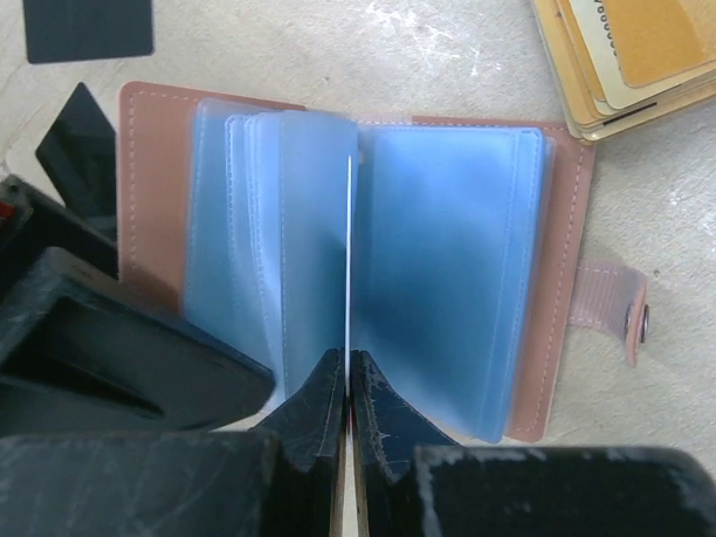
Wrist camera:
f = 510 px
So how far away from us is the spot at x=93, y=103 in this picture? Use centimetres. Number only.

23.9

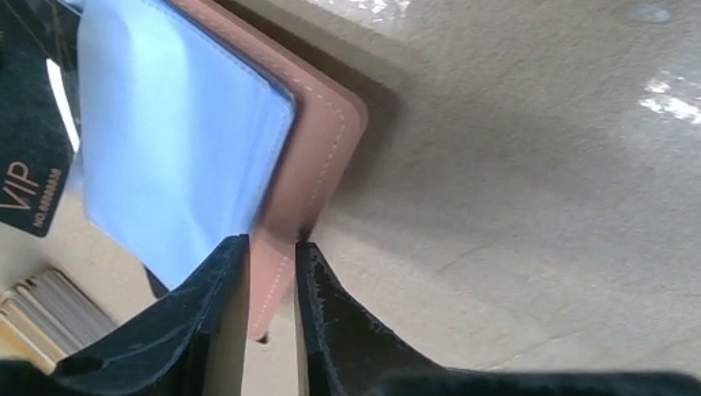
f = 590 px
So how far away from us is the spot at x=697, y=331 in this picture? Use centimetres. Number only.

13.6

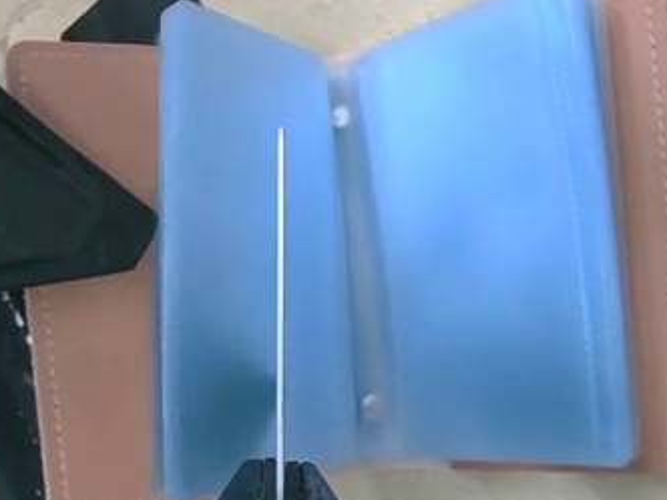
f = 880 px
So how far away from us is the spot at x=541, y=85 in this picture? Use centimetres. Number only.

17.3

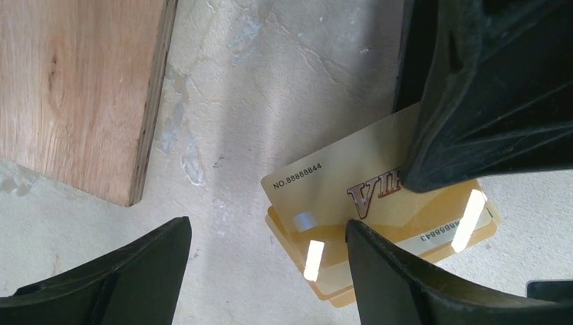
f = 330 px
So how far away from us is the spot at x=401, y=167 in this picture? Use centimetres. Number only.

14.0

